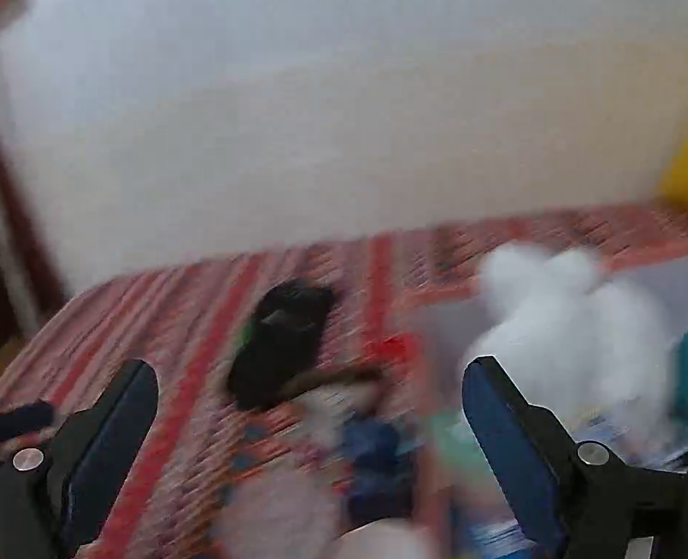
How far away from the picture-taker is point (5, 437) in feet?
0.692

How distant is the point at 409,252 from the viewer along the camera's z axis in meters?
0.710

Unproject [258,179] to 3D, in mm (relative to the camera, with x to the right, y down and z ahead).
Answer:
(-159, -186, 820)

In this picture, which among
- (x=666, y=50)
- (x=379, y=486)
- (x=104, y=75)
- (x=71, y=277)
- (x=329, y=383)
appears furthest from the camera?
(x=71, y=277)

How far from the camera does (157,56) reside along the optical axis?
714 mm

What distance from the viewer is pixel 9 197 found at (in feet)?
2.875

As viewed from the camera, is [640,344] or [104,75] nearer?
[640,344]

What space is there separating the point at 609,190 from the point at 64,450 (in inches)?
35.34

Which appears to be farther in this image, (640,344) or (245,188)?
(245,188)

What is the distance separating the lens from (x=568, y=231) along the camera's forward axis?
659 millimetres

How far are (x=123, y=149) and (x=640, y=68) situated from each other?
1.011 meters

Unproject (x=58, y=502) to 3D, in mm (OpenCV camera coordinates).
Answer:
(-49, 41, 62)

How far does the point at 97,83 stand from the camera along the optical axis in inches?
29.41

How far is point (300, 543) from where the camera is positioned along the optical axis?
1.085ft

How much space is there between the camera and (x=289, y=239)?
34.49 inches

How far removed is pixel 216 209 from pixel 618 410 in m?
0.778

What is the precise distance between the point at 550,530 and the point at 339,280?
613 millimetres

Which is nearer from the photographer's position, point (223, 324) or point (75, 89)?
point (223, 324)

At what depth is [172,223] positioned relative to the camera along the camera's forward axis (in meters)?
0.889

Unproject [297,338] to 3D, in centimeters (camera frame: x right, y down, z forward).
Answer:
(-5.5, 7.1, 54.4)

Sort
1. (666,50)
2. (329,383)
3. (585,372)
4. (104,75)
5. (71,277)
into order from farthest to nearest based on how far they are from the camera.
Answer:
(71,277), (104,75), (666,50), (329,383), (585,372)

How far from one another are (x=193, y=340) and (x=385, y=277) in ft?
0.958

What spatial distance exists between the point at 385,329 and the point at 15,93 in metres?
0.951
